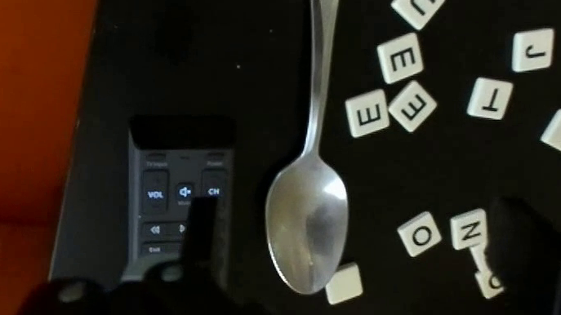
**Question:** How far into the scene is the point at (397, 137), counting from the camera? Answer in a sentence.
**Answer:** The estimated depth of the point at (397, 137) from the camera is 29.4cm.

**Question:** What depth would a depth sensor at the camera report for the table near (199, 1)? Answer in a sentence.
**Answer:** The range from the camera to the table near (199, 1) is 24.8cm.

**Question:** Q: distance between the point at (3, 237) and the table near (199, 1)? Answer in a sentence.
**Answer:** The table near (199, 1) lies at a distance from the point at (3, 237) of about 54.4cm.

**Question:** camera distance: the point at (493, 310) less than the point at (3, 237)? (Y/N)
**Answer:** Y.

**Question:** Estimate depth: the point at (367, 309). Answer in a sentence.
**Answer:** The camera is separated from the point at (367, 309) by 32.6cm.

**Question:** I want to know how far the point at (339, 140) is from the camera. Answer in a sentence.
**Answer:** The depth of the point at (339, 140) is 28.7cm.

**Question:** Is the point at (407, 175) less than 60cm away from where the picture was taken? (Y/N)
**Answer:** Y.

